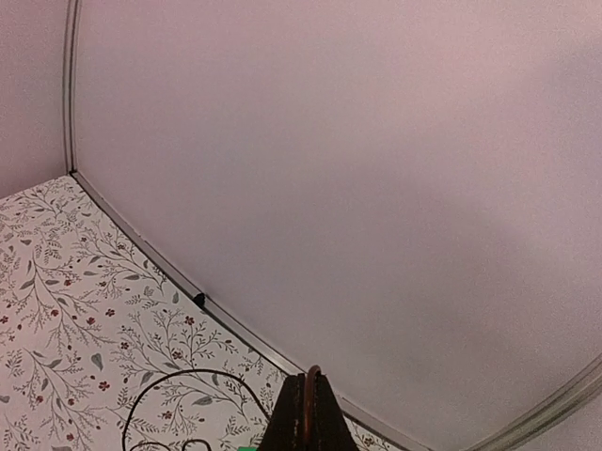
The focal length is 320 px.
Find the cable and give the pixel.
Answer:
(178, 373)

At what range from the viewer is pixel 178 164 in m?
0.51

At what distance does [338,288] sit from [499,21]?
1.191 ft

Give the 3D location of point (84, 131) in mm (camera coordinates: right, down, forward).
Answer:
(-570, -242, 682)

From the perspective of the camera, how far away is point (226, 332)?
1.746 feet

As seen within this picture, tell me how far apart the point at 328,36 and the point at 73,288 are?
588 mm

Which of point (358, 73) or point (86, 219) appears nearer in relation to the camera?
point (358, 73)

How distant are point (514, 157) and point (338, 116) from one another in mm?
187

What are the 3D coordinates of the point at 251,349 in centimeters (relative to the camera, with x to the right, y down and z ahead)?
(-8.7, 21.7, 51.8)

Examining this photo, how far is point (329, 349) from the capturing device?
471 mm

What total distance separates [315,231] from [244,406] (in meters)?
0.29

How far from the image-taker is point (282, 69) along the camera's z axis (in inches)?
13.57

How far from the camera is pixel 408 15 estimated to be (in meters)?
0.25

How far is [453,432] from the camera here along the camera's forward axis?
0.40 m

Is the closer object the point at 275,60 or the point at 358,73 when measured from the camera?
the point at 358,73

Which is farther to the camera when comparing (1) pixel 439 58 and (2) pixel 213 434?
(2) pixel 213 434

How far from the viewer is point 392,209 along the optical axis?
0.34 meters

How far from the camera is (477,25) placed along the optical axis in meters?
0.22
